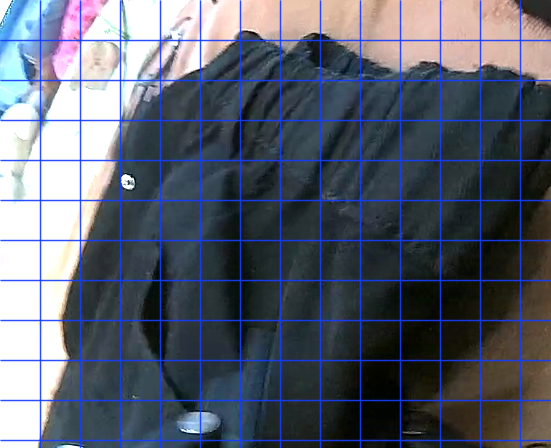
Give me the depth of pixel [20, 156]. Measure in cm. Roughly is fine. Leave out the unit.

119

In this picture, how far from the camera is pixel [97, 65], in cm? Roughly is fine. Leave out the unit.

110

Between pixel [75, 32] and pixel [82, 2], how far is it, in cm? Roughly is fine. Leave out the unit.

9

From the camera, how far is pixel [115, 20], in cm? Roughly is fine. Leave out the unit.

108

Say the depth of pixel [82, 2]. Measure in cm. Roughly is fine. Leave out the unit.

112

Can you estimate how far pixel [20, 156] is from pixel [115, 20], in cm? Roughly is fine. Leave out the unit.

50

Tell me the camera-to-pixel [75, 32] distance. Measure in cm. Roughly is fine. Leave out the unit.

115

